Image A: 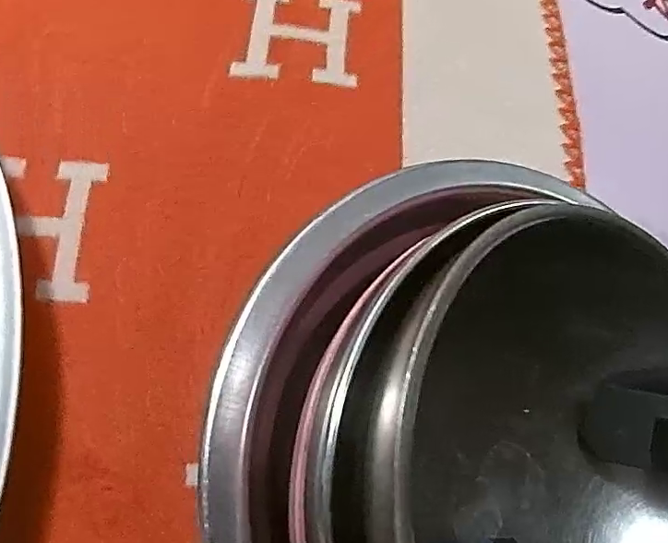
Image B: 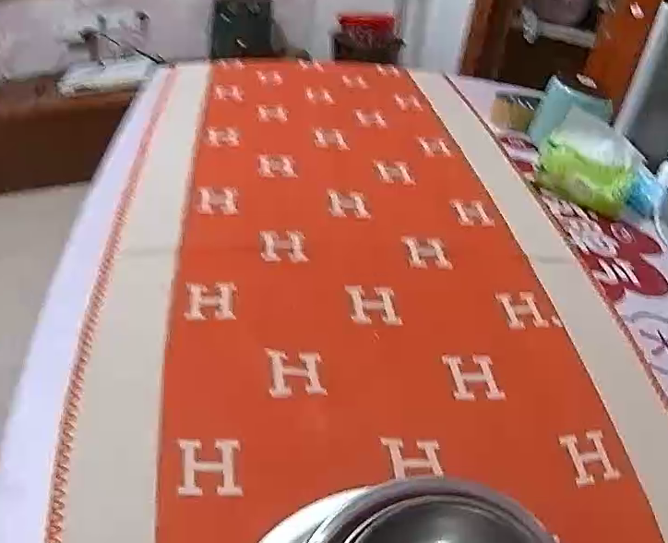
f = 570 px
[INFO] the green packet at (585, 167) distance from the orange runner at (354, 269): 38 cm
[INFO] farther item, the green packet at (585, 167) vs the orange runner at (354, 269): The green packet
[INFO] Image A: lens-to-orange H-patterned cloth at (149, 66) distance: 18 cm
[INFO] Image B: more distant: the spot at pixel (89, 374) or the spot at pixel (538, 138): The spot at pixel (538, 138)
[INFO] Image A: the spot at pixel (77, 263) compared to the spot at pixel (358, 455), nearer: The spot at pixel (358, 455)
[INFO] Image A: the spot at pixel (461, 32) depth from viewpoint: 22 cm
